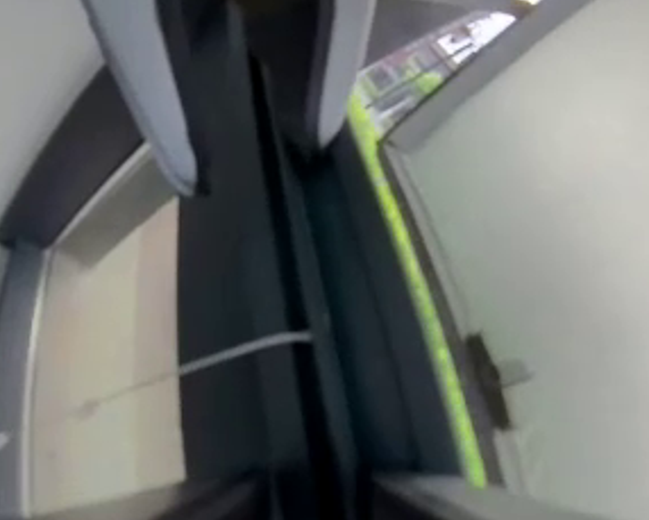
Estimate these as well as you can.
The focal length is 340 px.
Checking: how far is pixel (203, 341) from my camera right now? 6 inches
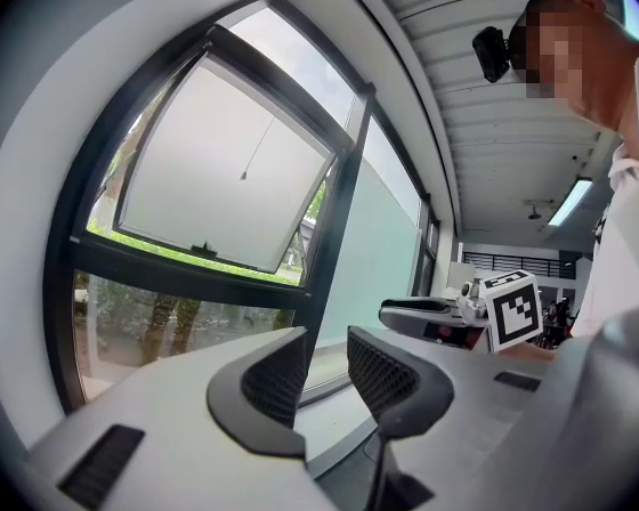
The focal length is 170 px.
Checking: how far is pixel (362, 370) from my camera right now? 4 inches
